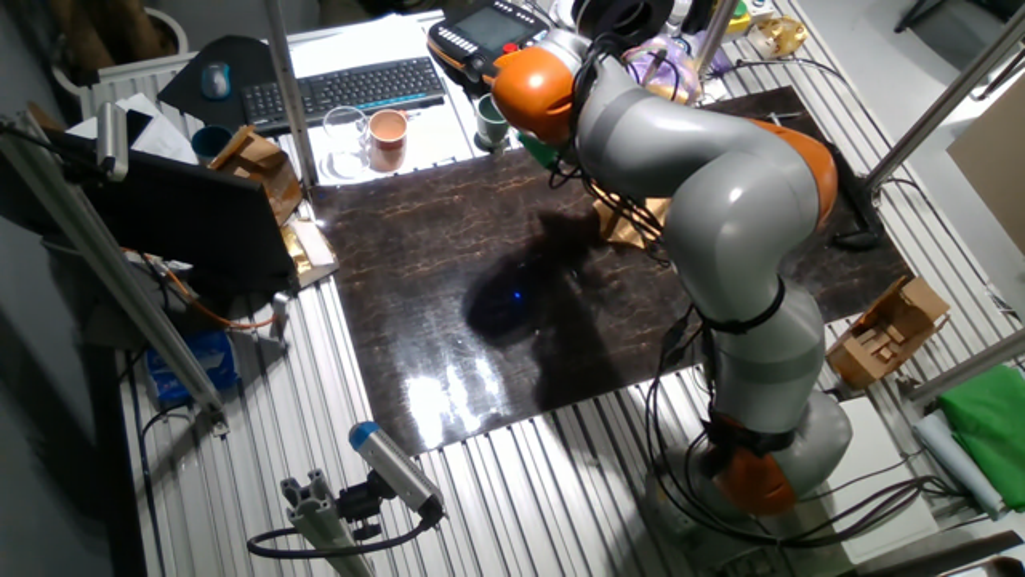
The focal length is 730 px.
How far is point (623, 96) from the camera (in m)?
0.93
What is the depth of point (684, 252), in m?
0.80
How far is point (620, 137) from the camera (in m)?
0.90
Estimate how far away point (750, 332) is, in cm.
85.1
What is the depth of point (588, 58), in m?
1.03
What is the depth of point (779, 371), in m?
0.88
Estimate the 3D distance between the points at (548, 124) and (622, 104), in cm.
15.9
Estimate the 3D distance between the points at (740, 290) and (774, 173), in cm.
13.1
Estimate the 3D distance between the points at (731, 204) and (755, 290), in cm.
10.7
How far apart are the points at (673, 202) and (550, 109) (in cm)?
29.3
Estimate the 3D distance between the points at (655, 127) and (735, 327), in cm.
26.1
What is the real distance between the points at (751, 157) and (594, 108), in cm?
22.7
